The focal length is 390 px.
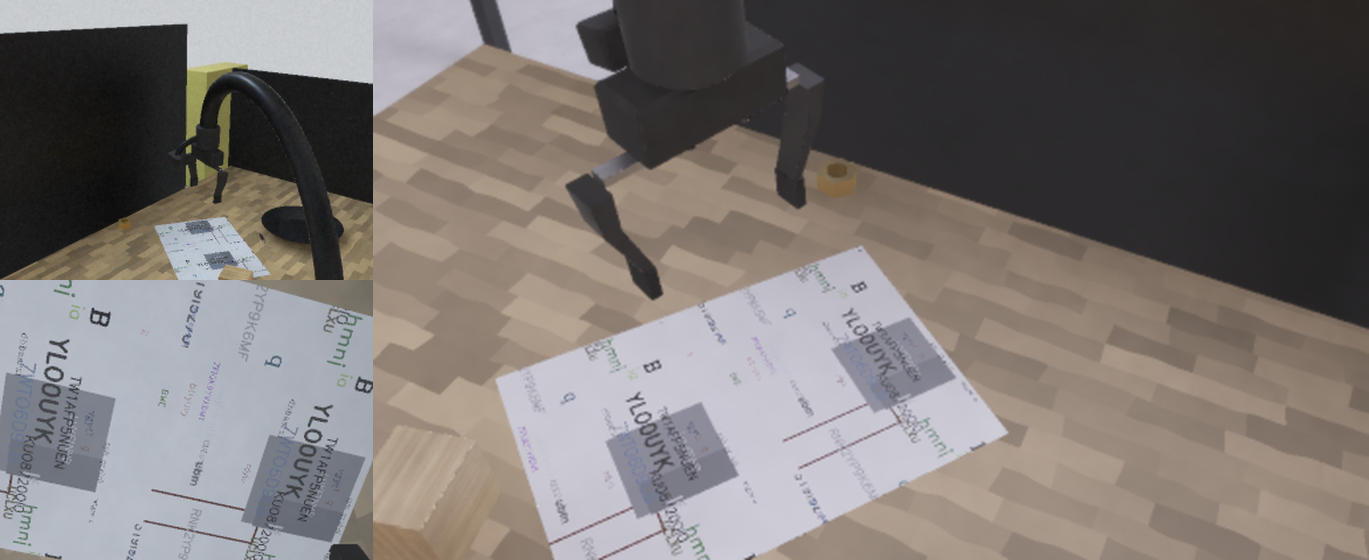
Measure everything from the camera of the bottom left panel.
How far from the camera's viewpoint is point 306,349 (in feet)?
0.791

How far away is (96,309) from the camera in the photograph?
227 millimetres

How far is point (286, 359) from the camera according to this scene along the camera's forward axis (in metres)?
0.242

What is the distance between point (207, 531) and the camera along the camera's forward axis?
0.889 feet

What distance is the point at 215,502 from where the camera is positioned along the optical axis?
0.870ft

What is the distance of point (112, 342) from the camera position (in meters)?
0.232
